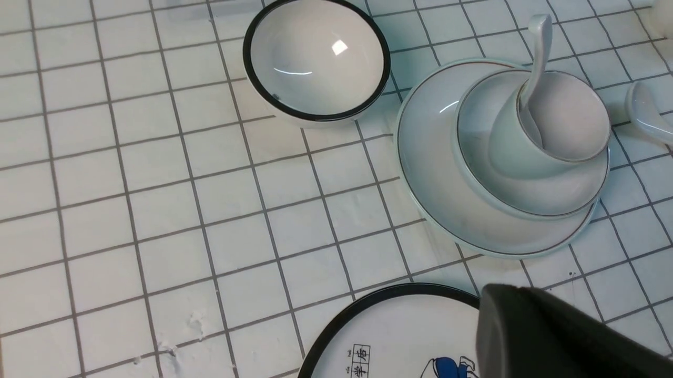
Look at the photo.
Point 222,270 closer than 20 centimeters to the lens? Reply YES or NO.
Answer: NO
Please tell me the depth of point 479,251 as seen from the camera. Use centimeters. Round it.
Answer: roughly 37 centimeters
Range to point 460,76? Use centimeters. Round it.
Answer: roughly 42 centimeters
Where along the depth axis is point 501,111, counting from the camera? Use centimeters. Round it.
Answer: roughly 36 centimeters
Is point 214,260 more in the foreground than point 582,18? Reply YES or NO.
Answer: YES
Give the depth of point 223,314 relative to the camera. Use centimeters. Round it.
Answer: roughly 34 centimeters
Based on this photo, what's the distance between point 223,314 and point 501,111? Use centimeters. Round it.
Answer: roughly 25 centimeters
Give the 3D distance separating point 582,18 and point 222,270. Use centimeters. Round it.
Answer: roughly 44 centimeters
